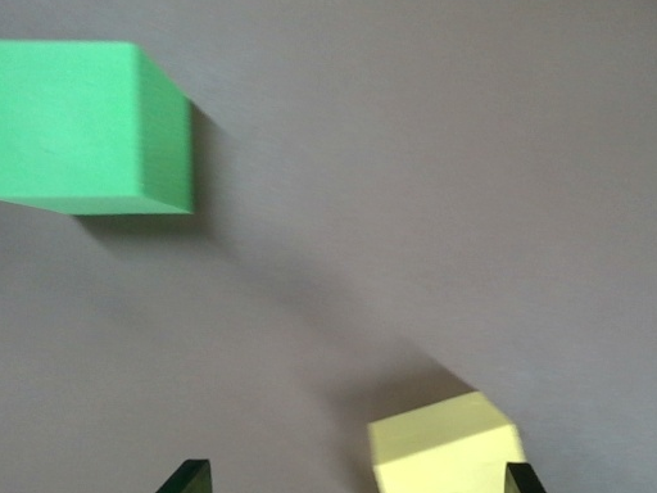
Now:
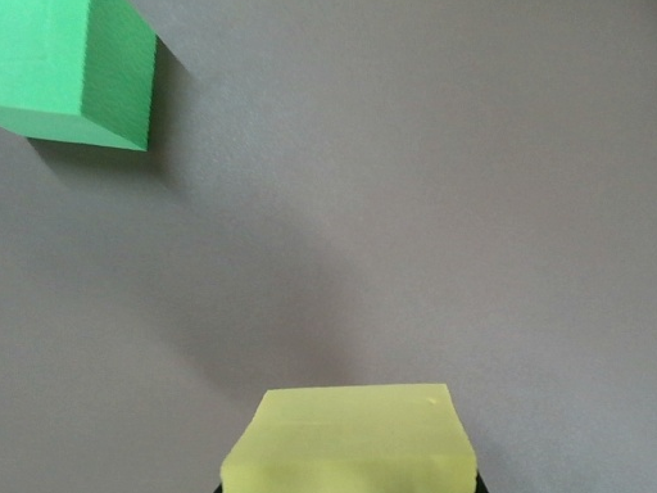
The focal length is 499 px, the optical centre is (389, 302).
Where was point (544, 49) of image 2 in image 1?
[567, 62]
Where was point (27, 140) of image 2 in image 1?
[74, 218]
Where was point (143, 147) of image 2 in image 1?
[188, 209]
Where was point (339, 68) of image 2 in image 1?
[369, 107]
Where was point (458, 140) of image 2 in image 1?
[494, 162]
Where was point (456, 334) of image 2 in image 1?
[514, 352]
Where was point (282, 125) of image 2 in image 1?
[320, 169]
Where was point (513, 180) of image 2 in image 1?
[552, 194]
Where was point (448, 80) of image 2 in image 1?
[477, 104]
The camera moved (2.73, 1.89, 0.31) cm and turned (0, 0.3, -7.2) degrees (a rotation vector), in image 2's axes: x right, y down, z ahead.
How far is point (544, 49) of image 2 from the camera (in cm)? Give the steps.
Match in image 1: (567, 62)
Lens distortion: small
With the camera's turn undone = (567, 62) rotated by (0, -0.3, 7.2) degrees = (593, 86)
Shift in x = 593 - 544 = 49 px
Pixels from centre = 593 - 389 = 204 px
Depth = (focal length * move right - pixels from centre * move ahead) / shift = (499 * 2.73 - 204 * 0.31) / 49 = (1362.27 - 63.24) / 49 = 1299.03 / 49 = 26.5 cm
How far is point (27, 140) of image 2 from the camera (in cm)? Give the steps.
Match in image 1: (74, 218)
Lens distortion: small
With the camera's turn undone = (74, 218) rotated by (0, -0.3, 7.2) degrees = (83, 179)
Shift in x = 83 - 27 = 56 px
Pixels from centre = 83 - 389 = -306 px
Depth = (focal length * move right - pixels from centre * move ahead) / shift = (499 * 2.73 - (-306) * 0.31) / 56 = (1362.27 - (-94.86)) / 56 = 1457.13 / 56 = 26.0 cm
